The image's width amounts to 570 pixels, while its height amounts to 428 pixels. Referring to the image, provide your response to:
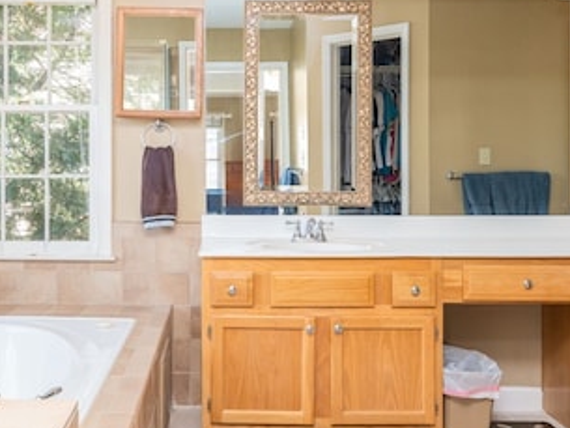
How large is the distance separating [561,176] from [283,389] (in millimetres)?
1688

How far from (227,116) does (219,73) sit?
21cm

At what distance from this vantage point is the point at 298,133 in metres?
3.12

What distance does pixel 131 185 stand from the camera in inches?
121

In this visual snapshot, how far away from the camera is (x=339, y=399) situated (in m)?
2.73

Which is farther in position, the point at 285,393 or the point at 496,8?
the point at 496,8

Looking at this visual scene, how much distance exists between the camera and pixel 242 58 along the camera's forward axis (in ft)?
10.1

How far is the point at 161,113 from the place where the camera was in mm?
3021

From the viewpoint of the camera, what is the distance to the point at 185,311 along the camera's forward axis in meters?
3.10

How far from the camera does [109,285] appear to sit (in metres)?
3.07

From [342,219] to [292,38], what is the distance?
91 cm

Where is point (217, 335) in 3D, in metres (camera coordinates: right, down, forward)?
(-0.28, 0.49, 2.66)

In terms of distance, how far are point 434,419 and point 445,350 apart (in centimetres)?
40

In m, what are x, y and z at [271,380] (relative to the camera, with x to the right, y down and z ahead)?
(-0.06, 0.67, 2.70)

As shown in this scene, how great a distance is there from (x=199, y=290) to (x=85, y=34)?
1.37m

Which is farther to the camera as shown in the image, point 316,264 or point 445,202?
point 445,202

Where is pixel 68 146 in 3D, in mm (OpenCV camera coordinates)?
(-1063, -329, 3041)

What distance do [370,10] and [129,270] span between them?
5.60ft

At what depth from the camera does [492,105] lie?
320 centimetres

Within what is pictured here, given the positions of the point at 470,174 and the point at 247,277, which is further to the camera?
the point at 470,174

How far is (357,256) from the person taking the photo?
8.90 ft
